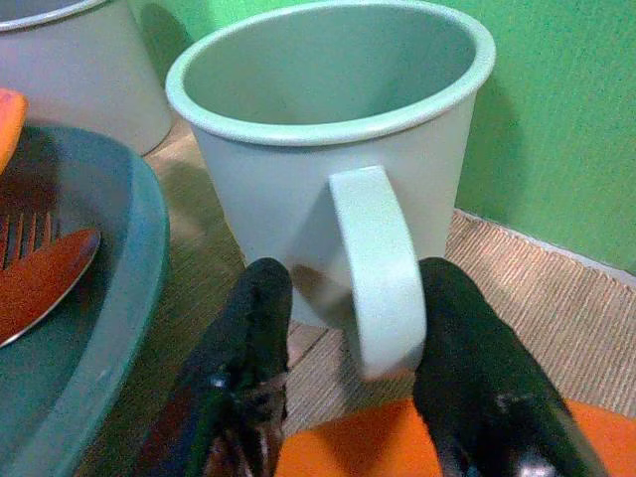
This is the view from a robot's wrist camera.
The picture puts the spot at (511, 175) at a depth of 15.5 centimetres.
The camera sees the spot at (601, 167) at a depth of 13.4 centimetres.
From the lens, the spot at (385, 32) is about 13.8 centimetres away.
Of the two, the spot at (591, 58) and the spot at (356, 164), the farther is the spot at (591, 58).
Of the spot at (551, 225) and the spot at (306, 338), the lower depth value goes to the spot at (306, 338).
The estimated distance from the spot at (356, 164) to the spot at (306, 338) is 7.1 centimetres.
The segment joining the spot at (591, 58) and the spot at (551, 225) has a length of 6.3 centimetres.
